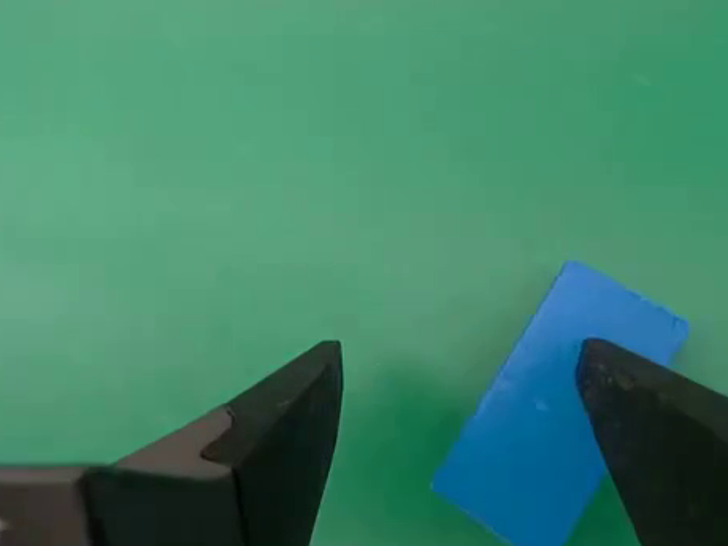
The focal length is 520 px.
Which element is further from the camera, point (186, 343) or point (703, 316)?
point (186, 343)

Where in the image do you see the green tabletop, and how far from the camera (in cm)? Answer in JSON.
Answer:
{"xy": [219, 159], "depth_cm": 15.7}

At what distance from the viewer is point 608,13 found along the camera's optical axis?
128 millimetres

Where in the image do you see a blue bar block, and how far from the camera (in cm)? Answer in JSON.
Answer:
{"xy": [560, 405], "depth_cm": 10.3}

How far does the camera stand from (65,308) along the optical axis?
0.164 m

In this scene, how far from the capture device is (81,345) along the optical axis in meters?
0.159

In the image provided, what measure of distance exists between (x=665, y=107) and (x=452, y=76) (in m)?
0.055

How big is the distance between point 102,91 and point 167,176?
0.143 ft

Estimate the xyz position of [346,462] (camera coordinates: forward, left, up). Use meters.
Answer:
(0.128, 0.004, -0.047)

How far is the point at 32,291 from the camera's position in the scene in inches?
6.67

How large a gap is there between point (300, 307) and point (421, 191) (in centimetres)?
4.5

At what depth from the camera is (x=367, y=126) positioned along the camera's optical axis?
0.144m

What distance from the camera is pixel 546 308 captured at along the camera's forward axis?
107 millimetres

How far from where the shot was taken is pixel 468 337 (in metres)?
0.124

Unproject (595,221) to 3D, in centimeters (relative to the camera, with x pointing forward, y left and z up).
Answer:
(12.0, -5.6, 1.3)

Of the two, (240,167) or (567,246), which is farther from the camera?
(240,167)

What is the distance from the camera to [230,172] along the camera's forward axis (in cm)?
15.5

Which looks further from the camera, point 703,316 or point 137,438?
point 137,438

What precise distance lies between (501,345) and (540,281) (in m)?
0.018
